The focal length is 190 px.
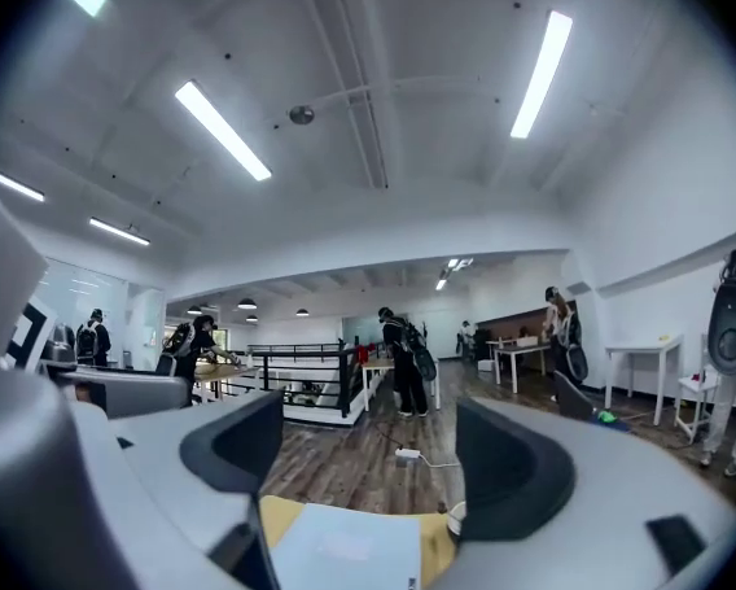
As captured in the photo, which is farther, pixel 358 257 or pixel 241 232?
pixel 241 232

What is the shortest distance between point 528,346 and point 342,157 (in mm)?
4527

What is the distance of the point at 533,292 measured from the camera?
3709mm

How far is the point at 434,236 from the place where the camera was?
2.687 metres

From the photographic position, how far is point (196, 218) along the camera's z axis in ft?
10.713

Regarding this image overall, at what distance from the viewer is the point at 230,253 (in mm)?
3398

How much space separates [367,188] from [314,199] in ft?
3.135

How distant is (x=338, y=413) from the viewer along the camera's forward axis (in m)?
2.582

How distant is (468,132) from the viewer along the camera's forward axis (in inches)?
78.35

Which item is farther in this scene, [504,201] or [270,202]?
[270,202]

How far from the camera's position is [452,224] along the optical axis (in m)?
2.671

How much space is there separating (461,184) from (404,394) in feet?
11.219

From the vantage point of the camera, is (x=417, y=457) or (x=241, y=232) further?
(x=241, y=232)

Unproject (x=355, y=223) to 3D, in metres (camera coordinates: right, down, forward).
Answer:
(-0.193, -1.122, 2.967)

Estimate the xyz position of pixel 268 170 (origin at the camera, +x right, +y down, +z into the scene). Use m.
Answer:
(-1.039, -1.311, 1.730)

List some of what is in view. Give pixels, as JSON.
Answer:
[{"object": "tabletop", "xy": [276, 523]}, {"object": "sheet", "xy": [342, 558]}]

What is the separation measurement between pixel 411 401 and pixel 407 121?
149.06 inches

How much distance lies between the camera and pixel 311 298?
578.8cm
